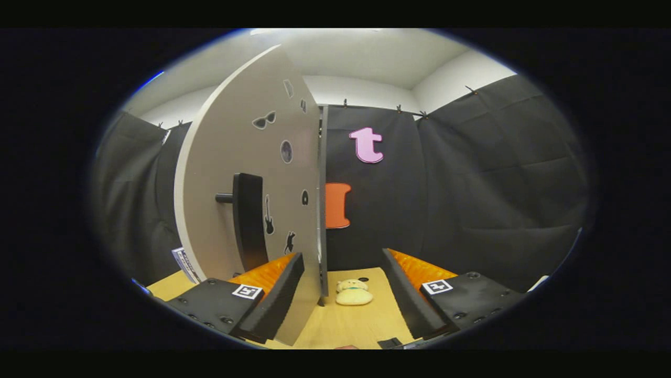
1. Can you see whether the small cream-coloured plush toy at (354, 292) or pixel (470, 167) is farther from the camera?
pixel (470, 167)
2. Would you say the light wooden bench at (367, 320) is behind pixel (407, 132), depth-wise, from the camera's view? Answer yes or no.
no
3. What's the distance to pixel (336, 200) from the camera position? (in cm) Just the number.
95.4
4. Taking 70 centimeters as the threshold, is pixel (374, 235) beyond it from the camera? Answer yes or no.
yes
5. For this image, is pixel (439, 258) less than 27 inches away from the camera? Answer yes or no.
no
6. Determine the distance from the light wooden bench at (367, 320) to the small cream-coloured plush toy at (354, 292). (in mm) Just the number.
162
